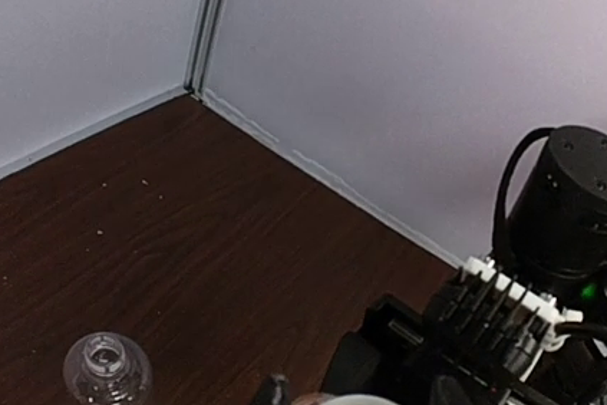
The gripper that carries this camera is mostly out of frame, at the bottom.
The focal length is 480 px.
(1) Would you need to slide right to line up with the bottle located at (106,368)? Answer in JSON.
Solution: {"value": false}
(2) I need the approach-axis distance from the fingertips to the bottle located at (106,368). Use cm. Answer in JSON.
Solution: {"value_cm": 12.3}
